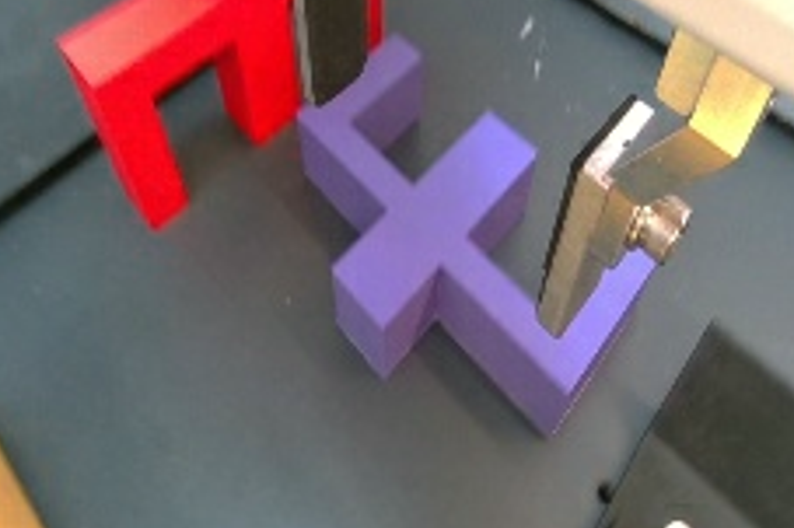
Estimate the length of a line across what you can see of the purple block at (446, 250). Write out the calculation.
Actual span ≈ 15.4 cm
Opposite edges: (303, 112), (582, 382)
Span in pixels = √((582 − 303)² + (382 − 112)²) = 388 px
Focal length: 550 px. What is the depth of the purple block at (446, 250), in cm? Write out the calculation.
Distance = focal length × actual span ÷ span in pixels = 550 × 15.4 ÷ 388 = 21.8 cm
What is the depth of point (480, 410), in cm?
22.8
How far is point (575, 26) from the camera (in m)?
0.341
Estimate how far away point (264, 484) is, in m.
0.213
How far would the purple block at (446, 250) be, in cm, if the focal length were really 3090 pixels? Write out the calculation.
Distance = focal length × actual span ÷ span in pixels = 3090 × 15.4 ÷ 388 = 122.6 cm
